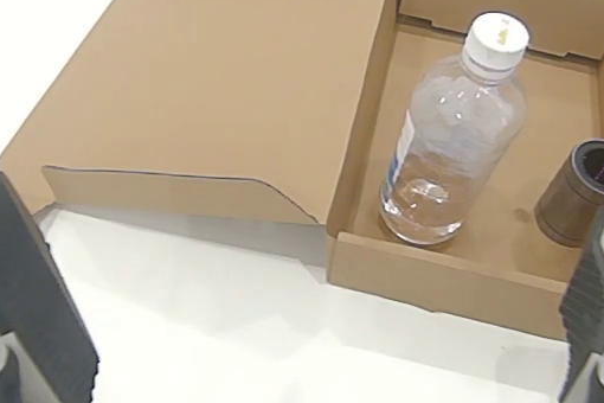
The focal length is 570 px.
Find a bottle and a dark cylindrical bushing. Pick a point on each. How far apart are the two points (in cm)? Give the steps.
Bottle: pixel (464, 119), depth ≈ 31.7 cm
Dark cylindrical bushing: pixel (601, 171), depth ≈ 40.0 cm
Difference across the image ≈ 12.4 cm
Depth difference = 40.0 - 31.7 = 8.3 cm
Straight-line distance = √(difference across the image² + depth difference²) = √(12.4² + 8.3²) = 14.9 cm
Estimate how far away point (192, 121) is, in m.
0.433
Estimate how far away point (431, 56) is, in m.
0.540
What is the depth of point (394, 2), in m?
0.541
